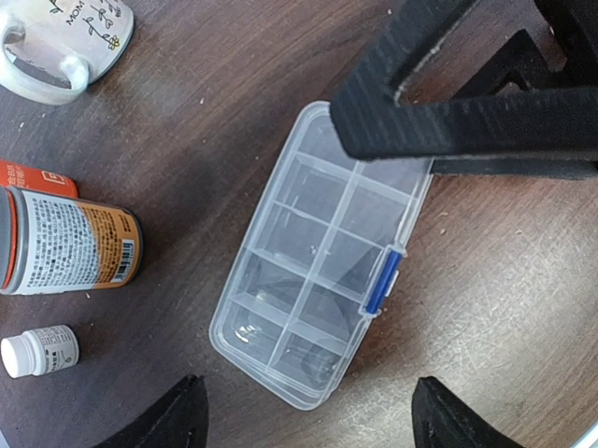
Which side should I shove the orange bottle near 40,179 from, left or right, so it slides out of the frame across the more distant side edge? Answer in JSON. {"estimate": "left"}
If the left and right halves of the photo were swapped, would the mug near 71,39 end up in the left half? Answer in JSON. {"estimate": "no"}
Scanning upward from the bottom edge of the image, which of the orange bottle near 40,179 or the mug near 71,39 do you hit first? Answer in JSON. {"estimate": "the orange bottle"}
Relative to the mug near 71,39, is steering to the left a move away from or toward it? Answer in JSON. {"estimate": "toward"}
